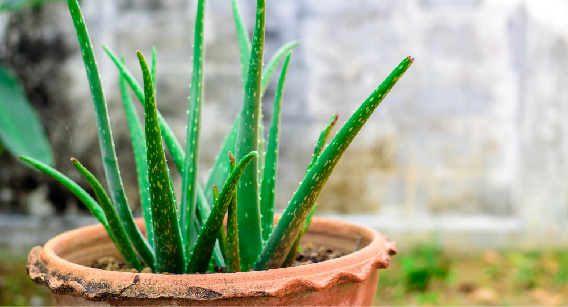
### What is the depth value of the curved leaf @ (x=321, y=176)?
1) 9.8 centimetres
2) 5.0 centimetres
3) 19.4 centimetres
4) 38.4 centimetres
4) 38.4 centimetres

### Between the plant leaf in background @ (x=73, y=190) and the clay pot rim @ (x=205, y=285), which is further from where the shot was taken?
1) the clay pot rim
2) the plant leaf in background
2) the plant leaf in background

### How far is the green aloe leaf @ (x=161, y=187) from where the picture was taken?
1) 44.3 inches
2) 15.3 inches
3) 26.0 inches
2) 15.3 inches

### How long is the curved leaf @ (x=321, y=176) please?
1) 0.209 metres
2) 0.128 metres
1) 0.209 metres

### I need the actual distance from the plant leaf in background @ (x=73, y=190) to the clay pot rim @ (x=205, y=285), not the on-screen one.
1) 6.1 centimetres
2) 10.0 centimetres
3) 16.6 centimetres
3) 16.6 centimetres

